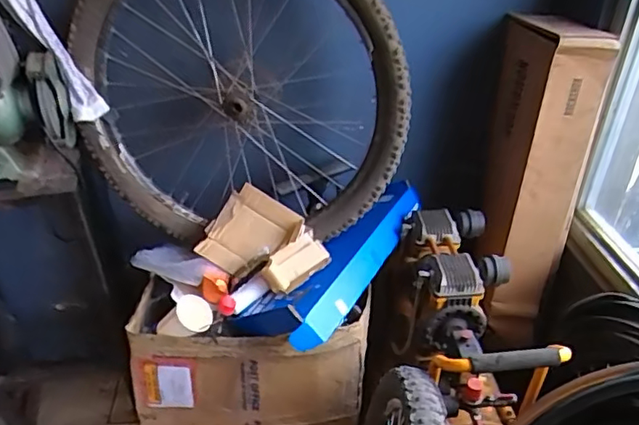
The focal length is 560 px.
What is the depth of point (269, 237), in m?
1.121
